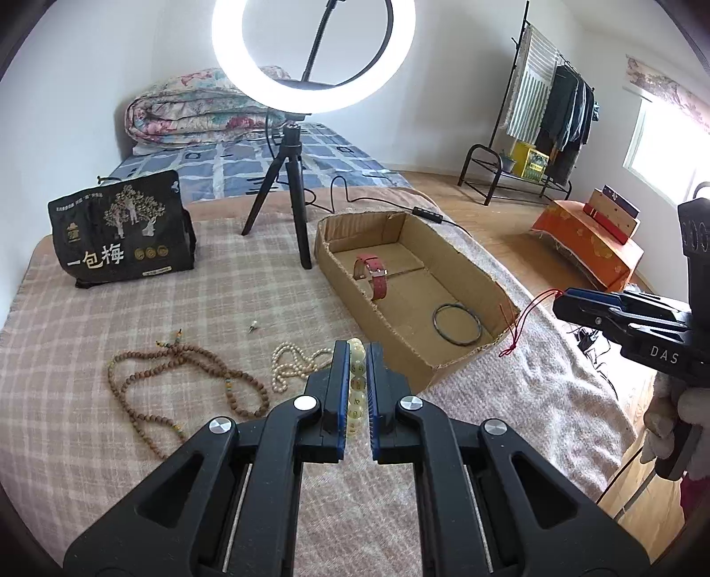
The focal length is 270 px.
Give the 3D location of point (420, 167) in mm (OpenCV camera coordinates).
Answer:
(513, -883, 1988)

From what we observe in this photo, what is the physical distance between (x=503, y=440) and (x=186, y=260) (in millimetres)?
396

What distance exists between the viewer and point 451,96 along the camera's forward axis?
162.0 cm

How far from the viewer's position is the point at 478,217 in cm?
153.3

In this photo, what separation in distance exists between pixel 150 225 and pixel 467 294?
448 mm

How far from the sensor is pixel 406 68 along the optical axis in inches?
54.78

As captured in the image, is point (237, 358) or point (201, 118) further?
point (201, 118)

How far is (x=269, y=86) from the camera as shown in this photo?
0.25m

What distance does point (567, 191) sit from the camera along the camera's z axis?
2.19m

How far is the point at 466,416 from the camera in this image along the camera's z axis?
0.816 ft

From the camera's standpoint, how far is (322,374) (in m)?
0.10

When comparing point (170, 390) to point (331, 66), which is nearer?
point (170, 390)

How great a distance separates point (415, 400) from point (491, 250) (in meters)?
1.35

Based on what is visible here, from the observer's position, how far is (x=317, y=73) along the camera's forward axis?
1.26 meters

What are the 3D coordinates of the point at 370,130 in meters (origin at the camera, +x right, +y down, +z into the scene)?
(0.097, -1.002, 1.641)

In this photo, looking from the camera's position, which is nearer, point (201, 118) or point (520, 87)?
point (201, 118)

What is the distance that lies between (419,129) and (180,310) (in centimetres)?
197.7
